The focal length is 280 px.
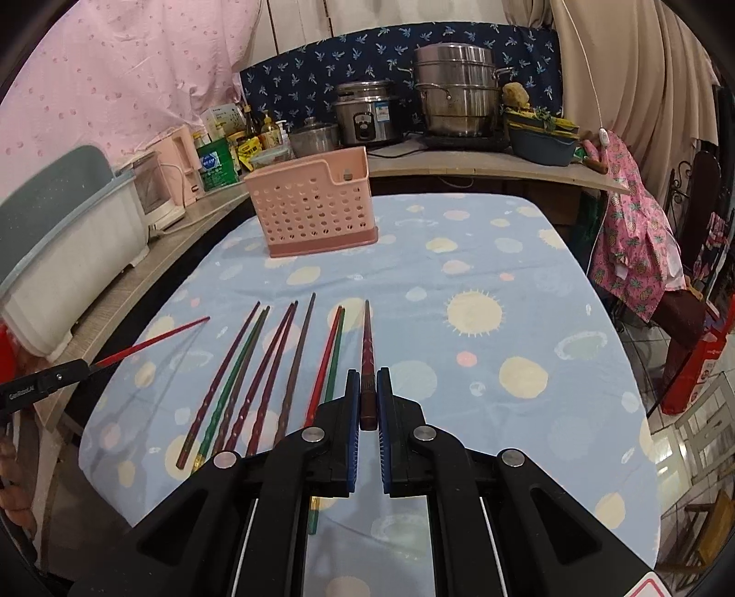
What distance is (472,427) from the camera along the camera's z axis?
0.664ft

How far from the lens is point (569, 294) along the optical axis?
0.29m

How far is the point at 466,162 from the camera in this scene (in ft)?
2.14

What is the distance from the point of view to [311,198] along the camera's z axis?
0.39m

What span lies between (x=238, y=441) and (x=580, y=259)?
107.0 cm

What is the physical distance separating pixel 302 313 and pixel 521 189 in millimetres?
733

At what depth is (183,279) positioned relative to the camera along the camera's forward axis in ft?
1.67

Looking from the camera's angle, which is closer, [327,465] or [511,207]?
[327,465]

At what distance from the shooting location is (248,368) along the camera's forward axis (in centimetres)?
28.7

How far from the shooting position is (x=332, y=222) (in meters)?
0.41

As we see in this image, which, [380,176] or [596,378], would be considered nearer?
[596,378]

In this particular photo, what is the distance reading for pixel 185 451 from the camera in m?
0.21

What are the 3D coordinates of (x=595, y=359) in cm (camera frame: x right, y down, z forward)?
(22.6, 5.1, 21.6)

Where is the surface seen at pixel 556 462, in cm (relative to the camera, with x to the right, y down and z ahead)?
(14.5, 11.9, 16.1)

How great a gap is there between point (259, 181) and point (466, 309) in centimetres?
33.8

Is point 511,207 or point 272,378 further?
point 511,207

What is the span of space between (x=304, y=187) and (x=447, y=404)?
0.34 metres
